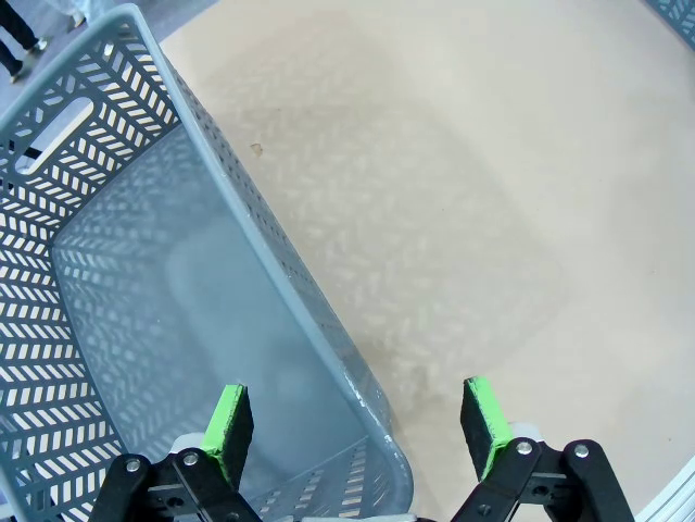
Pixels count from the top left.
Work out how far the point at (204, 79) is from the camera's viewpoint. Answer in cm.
About 30.4 centimetres.

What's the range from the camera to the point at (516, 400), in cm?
It's about 22.6 centimetres away.

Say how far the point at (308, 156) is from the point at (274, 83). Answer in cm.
About 7.7 centimetres, straight-line.

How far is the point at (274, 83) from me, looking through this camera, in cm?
About 29.2 centimetres from the camera.

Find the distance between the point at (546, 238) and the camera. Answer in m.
Approximately 0.240 metres.

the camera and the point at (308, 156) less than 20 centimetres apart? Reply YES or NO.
NO

